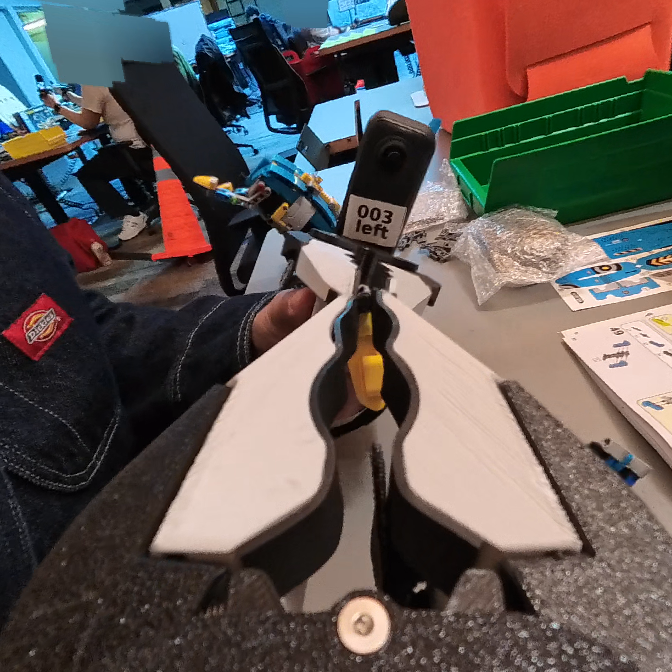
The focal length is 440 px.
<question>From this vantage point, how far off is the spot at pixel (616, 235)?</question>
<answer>474 millimeters.</answer>
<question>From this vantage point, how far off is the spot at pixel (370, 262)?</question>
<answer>263 millimeters.</answer>
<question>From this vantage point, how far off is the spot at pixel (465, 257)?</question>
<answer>502 millimeters.</answer>
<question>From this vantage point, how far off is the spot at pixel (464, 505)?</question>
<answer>68 millimeters.</answer>
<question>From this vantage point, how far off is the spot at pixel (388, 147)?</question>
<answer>273 millimeters.</answer>
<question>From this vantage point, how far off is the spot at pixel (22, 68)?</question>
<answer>5297 millimeters.</answer>
